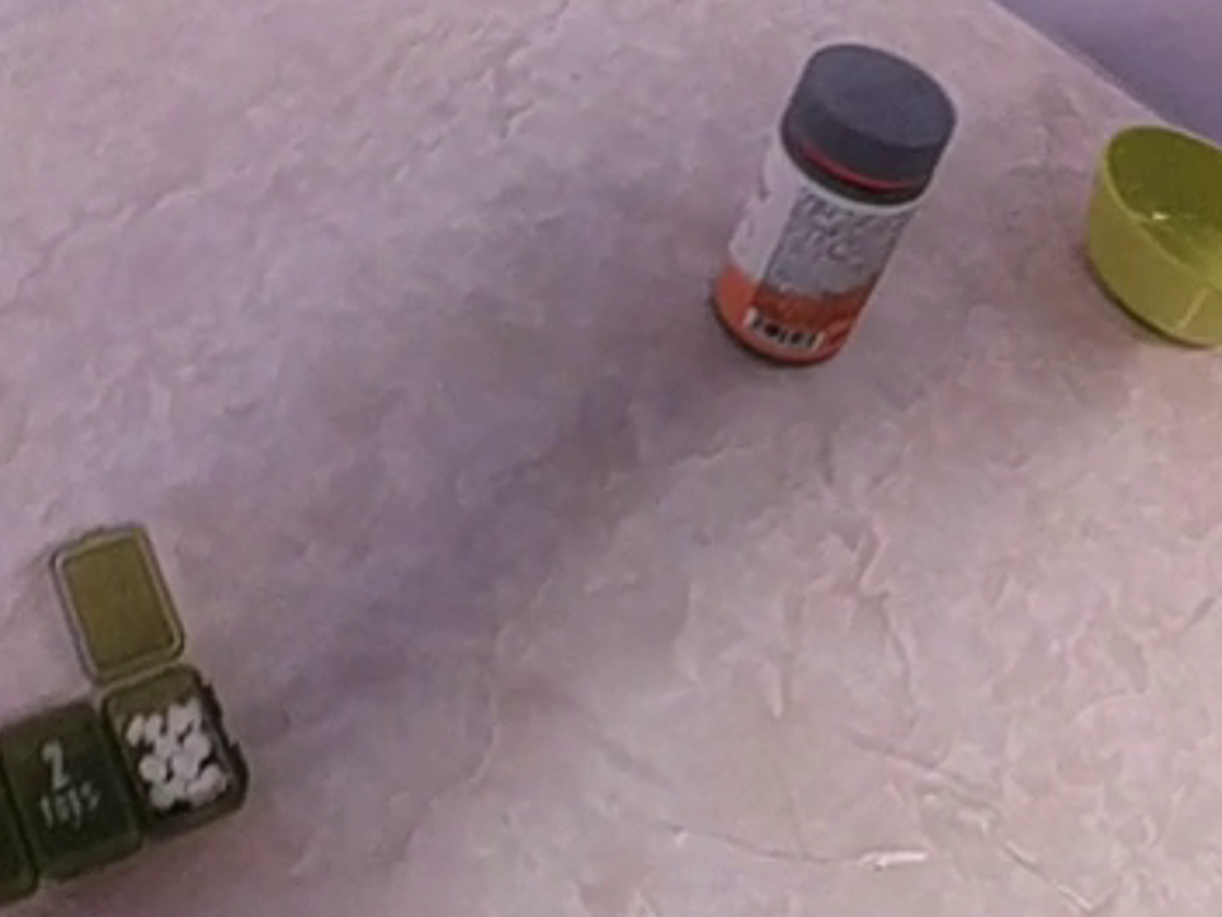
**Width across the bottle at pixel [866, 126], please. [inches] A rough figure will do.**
2in

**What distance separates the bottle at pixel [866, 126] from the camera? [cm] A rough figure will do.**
36cm

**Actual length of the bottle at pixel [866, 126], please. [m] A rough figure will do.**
0.11m

